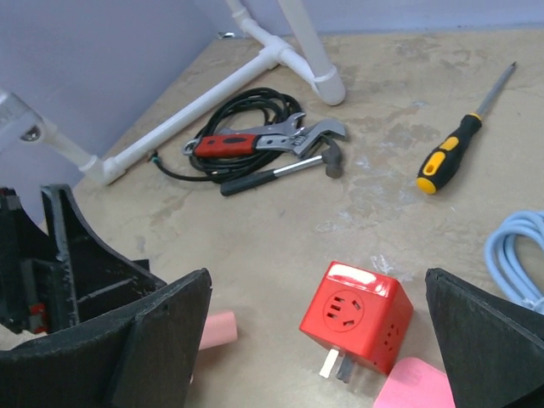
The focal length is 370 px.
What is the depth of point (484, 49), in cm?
45.0
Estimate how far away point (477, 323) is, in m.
0.099
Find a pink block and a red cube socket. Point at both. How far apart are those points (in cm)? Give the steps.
Pink block: at (417, 388), depth ≈ 25.5 cm
Red cube socket: at (357, 318), depth ≈ 25.6 cm
Difference across the image ≈ 6.5 cm
Depth difference = 25.6 - 25.5 = 0.1 cm
Straight-line distance = sqrt(difference across the image^2 + depth difference^2) = sqrt(6.5^2 + 0.1^2) = 6.5 cm
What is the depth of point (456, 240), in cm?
32.3
